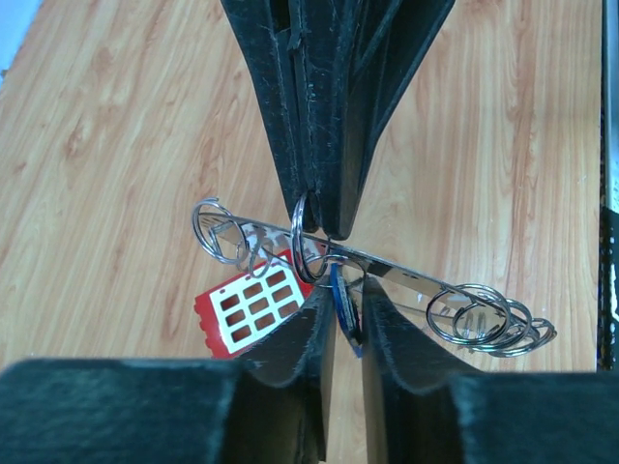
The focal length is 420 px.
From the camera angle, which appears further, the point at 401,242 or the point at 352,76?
the point at 401,242

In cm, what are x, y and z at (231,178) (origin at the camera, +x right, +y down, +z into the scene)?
(-7.7, -5.5, 43.7)

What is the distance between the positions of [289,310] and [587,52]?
36.5cm

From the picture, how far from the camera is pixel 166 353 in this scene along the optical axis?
0.40 meters

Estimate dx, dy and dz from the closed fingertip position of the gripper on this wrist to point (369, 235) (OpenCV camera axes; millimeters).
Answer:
(41, -16, 226)

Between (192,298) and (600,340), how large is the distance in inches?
13.75

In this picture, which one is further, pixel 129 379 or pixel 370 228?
pixel 370 228

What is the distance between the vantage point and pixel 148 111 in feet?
1.64

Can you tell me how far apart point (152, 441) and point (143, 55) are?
0.58m

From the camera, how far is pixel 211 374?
3.5 centimetres

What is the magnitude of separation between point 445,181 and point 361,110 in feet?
0.98

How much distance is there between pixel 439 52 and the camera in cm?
41.6

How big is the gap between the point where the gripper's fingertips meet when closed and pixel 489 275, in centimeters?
23.0

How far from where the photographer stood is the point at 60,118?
21.06 inches

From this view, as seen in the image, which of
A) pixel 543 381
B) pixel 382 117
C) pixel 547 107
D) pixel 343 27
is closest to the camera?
pixel 543 381

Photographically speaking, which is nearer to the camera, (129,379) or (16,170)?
(129,379)

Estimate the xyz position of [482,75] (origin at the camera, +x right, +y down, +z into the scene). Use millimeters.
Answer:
(169, -153, 393)

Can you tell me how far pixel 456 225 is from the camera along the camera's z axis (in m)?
0.35

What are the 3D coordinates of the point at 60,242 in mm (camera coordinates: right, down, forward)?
(-263, 11, 472)

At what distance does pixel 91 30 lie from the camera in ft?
1.89

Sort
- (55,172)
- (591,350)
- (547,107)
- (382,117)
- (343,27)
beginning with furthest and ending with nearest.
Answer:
(55,172)
(547,107)
(591,350)
(382,117)
(343,27)

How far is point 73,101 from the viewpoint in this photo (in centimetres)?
53.9

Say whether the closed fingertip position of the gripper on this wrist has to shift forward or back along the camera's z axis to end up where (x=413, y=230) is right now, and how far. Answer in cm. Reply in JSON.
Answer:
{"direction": "forward", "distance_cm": 21.6}

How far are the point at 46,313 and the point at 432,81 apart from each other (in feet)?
1.49

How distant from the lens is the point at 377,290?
127mm

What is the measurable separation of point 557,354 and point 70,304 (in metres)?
0.45

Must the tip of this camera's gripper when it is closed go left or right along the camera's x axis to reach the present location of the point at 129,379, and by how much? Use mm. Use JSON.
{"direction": "left", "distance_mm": 29}
